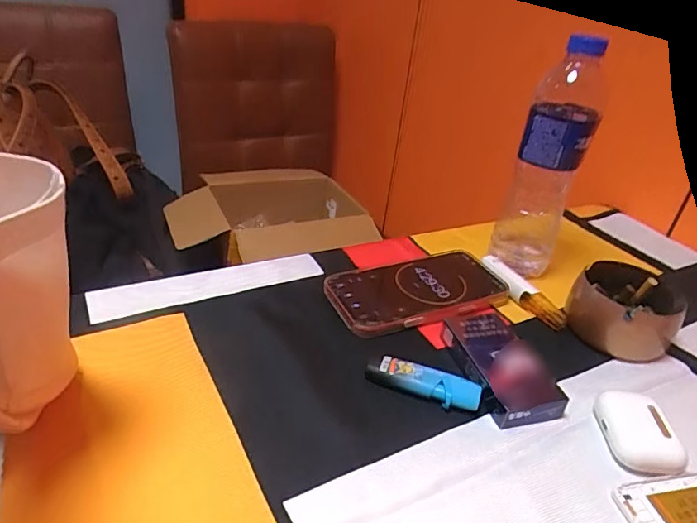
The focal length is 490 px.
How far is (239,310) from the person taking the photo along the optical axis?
0.423 meters

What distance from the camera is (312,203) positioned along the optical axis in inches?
45.45

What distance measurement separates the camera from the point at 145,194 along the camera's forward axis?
101.8 cm

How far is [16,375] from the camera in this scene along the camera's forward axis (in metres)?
0.256

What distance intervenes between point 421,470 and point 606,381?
0.187 m

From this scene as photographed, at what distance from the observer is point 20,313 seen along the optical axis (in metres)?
0.234

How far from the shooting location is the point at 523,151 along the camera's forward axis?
0.453 metres

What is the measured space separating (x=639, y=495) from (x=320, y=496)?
0.646ft

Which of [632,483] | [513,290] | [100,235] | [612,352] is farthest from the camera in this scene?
[100,235]

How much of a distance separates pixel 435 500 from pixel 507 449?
6.7cm

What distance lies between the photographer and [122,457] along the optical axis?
29.1 centimetres

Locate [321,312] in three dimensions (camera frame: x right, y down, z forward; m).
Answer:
(-0.024, 0.044, 0.428)

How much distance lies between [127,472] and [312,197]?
0.906m

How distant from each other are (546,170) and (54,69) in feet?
3.605

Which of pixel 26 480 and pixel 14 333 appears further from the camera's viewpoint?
pixel 26 480

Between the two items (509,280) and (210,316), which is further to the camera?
(509,280)

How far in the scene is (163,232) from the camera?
41.27 inches

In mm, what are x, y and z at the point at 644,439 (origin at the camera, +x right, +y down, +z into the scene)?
(197, 118, 326)

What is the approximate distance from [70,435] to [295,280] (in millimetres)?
222

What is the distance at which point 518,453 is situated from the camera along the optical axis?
1.064ft

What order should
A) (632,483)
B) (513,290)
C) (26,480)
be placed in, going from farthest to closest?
1. (513,290)
2. (632,483)
3. (26,480)

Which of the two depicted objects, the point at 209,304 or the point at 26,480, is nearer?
the point at 26,480

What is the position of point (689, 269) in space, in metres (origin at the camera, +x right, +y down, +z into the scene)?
(0.396, 0.009, 0.571)
